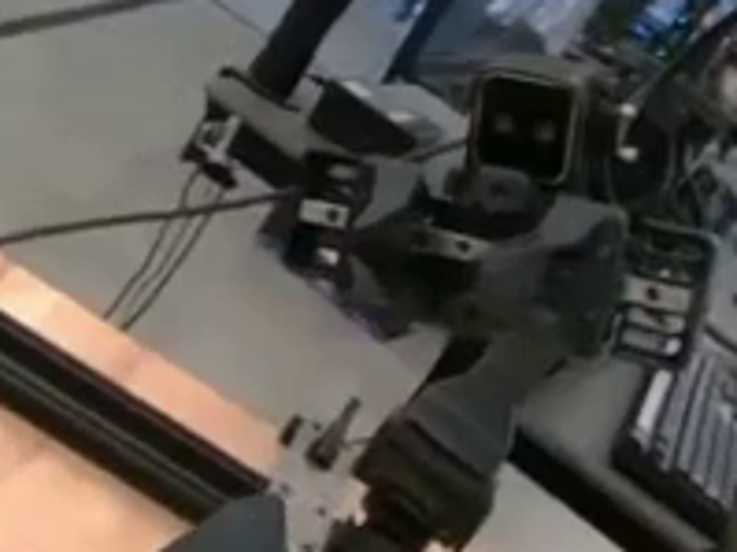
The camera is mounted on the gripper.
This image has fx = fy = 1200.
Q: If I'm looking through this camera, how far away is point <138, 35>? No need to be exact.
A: 467 cm
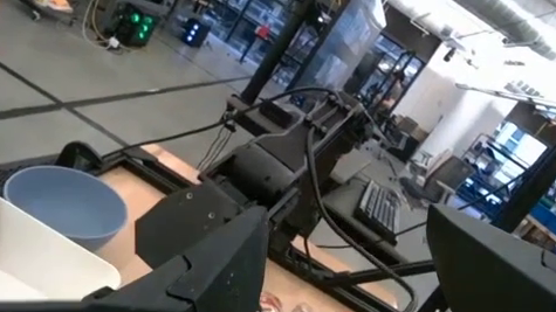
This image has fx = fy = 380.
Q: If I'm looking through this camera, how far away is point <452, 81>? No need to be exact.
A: 486 cm
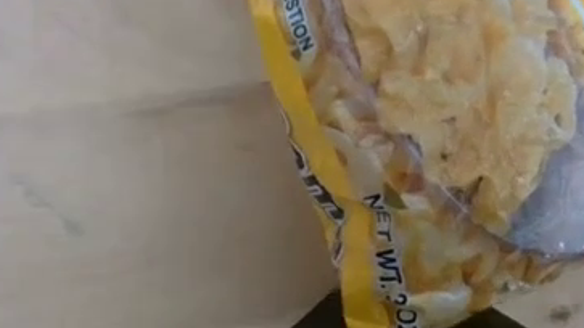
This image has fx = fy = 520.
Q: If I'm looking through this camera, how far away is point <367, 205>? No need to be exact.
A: 7 cm
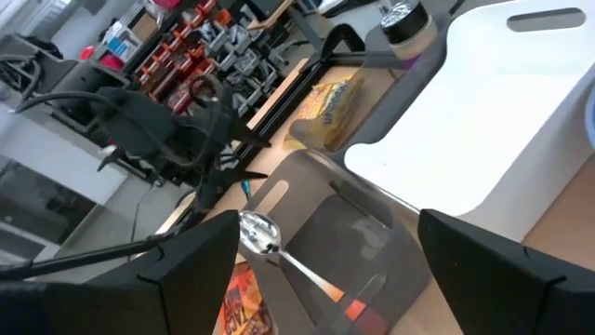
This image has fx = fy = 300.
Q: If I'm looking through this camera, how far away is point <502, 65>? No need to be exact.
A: 30 cm
